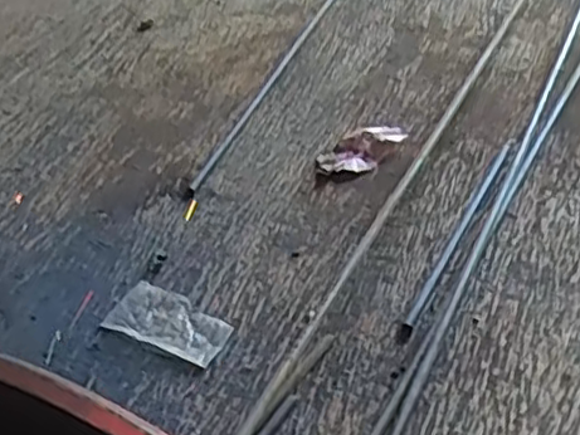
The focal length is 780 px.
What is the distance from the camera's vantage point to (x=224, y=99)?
1.202m

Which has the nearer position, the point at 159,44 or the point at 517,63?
the point at 517,63

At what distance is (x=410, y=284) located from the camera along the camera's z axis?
3.018 feet

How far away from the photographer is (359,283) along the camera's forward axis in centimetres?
92.8

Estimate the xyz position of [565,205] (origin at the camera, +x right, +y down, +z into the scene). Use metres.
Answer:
(0.350, -0.015, 0.991)

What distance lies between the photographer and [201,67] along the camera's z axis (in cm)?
127.3

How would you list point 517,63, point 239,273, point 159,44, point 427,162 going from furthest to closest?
point 159,44
point 517,63
point 427,162
point 239,273

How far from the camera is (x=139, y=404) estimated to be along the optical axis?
83.7cm

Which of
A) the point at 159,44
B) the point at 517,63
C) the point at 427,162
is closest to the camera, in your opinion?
the point at 427,162

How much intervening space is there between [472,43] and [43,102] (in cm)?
69.5

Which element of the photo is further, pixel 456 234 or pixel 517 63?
pixel 517 63

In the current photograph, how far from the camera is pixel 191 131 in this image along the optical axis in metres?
1.165

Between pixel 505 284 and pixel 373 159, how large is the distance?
0.869 ft

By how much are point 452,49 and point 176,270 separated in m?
0.603

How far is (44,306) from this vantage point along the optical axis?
3.102 feet

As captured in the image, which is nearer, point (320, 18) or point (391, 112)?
point (391, 112)

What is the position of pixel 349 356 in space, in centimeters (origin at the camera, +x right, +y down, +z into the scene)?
(6.5, 15.3, 85.7)

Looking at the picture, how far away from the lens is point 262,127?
1164 millimetres

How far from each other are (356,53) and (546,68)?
298 mm

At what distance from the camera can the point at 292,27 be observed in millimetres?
1336

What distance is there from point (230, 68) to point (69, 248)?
1.385 ft

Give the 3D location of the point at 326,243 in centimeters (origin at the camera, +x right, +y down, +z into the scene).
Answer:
(4.6, 3.2, 97.9)

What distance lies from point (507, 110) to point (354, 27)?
336 millimetres
